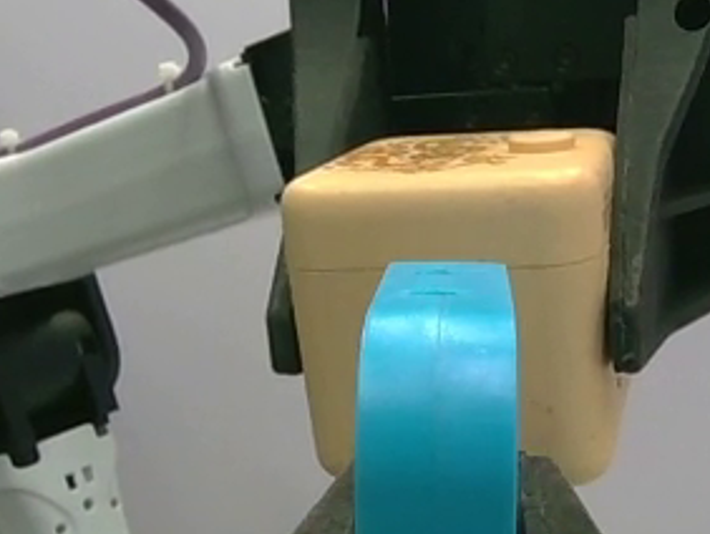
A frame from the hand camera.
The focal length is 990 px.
In the real scene, the surface at [451, 363] and the surface at [86, 258] are separated by 35.4 centimeters, point to point.
In the depth comparison of the surface at [227, 401] and the surface at [419, 170], the closer one is the surface at [419, 170].
From where the picture was taken, the surface at [451, 363] is about 9.7 centimeters away.
Depth-wise, of the surface at [86, 258] and the surface at [346, 426], the nearer is the surface at [346, 426].
